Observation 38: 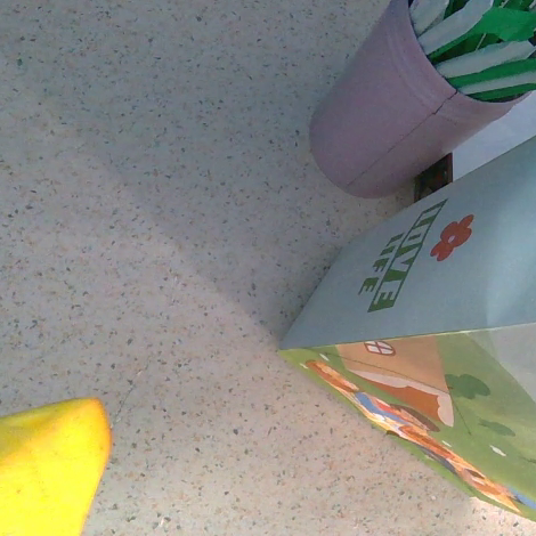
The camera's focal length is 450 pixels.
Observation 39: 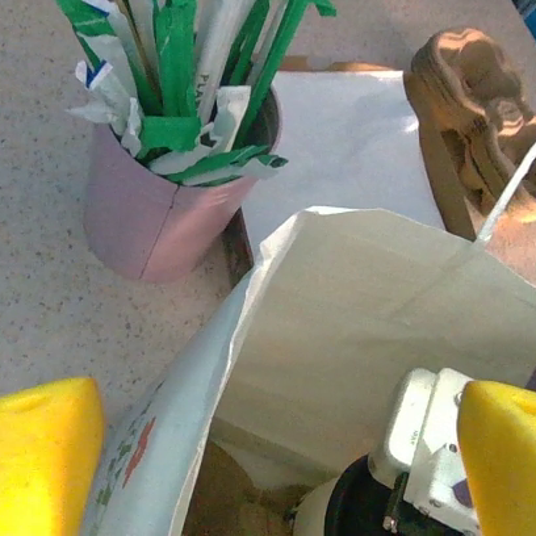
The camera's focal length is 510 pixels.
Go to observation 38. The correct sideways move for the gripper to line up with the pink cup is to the right.
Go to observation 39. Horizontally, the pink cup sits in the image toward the left.
